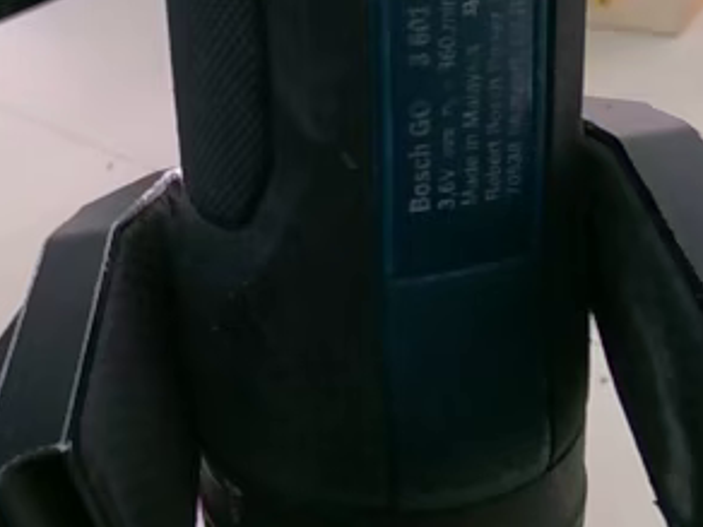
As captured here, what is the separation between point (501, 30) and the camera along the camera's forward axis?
0.068 meters

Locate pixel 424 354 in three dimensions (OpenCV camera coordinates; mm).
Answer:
(6, 7, 77)

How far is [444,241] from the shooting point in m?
0.073

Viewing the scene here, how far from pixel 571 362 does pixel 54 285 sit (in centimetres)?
4.5

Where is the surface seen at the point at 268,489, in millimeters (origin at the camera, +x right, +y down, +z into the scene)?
(-7, 19, 84)

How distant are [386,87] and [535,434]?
0.115 ft

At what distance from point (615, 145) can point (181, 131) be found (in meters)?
0.035

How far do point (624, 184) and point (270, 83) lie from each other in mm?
28

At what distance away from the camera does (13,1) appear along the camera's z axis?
0.891 m

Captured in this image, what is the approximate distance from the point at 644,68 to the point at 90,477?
1.577 ft

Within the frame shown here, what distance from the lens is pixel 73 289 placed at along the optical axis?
0.238 ft

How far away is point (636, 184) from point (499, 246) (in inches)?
0.44

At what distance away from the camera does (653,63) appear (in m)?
0.499

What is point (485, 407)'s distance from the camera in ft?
0.265

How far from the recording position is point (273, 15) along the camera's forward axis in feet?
0.216

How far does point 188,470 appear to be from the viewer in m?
0.087

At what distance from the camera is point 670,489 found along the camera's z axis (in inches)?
2.78

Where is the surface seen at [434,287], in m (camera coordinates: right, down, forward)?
(0.006, 0.002, 0.074)
